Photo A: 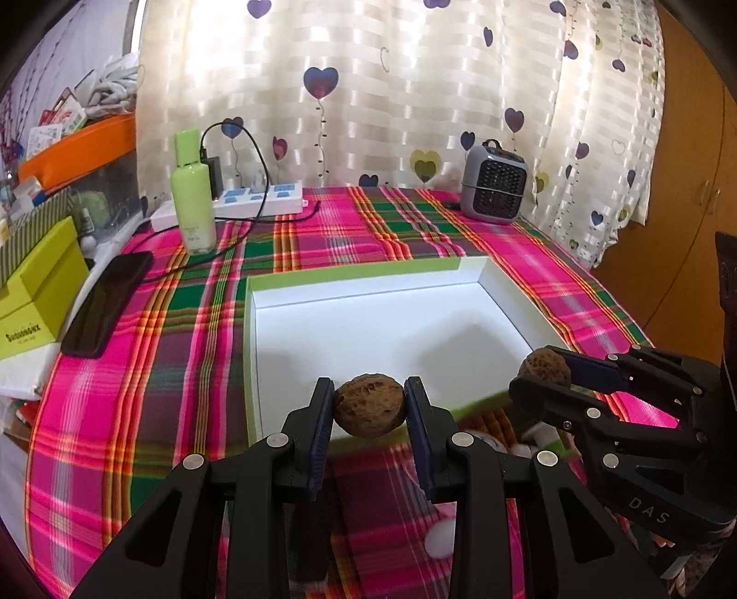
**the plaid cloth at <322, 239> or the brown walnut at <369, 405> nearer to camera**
Should be the brown walnut.

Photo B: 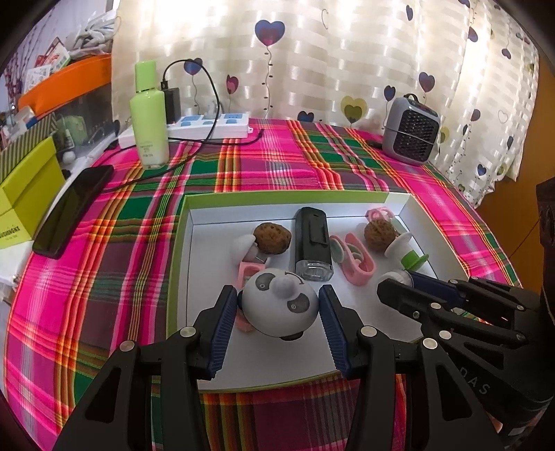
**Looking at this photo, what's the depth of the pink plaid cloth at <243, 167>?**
It's roughly 266 mm from the lens.

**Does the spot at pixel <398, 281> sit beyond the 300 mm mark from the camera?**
No.

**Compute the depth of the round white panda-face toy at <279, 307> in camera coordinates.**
About 108 mm.

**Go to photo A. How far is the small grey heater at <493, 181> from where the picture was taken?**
Its depth is about 399 mm.

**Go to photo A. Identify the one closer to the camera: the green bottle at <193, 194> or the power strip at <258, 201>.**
The green bottle is nearer.

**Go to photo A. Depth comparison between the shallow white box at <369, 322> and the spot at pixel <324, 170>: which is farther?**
The spot at pixel <324, 170>, by depth.

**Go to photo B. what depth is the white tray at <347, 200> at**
Depth: 202 mm.

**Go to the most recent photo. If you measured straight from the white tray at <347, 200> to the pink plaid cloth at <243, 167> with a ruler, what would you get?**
About 141 mm.

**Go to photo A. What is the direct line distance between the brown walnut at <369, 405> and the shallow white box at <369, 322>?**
roughly 142 mm

